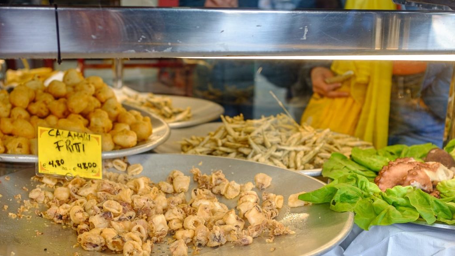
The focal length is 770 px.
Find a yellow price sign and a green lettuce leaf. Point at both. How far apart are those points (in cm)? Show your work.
Yellow price sign: pixel (69, 152), depth ≈ 107.0 cm
Green lettuce leaf: pixel (342, 192), depth ≈ 97.4 cm
Offset across the image ≈ 36.4 cm
Depth offset = 107.0 - 97.4 = 9.6 cm
Straight-line distance = √(offset across the image² + depth offset²) = √(36.4² + 9.6²) = 37.6 cm
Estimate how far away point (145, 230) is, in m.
0.943
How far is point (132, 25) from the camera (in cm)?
83.3
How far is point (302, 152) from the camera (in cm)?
130.5
